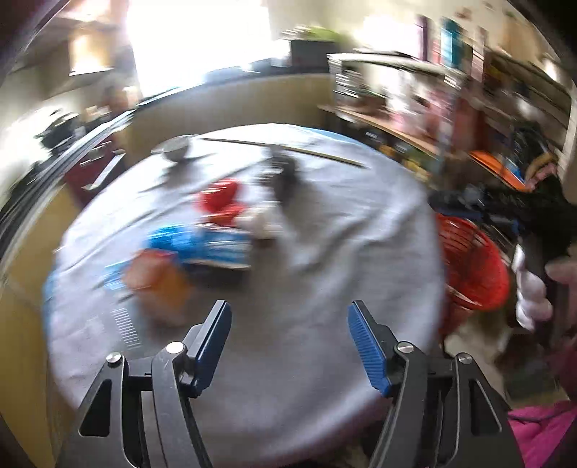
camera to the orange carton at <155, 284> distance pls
Depth: 182 millimetres.

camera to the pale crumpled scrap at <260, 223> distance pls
Depth: 288 millimetres.

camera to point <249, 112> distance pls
Depth: 1340 millimetres.

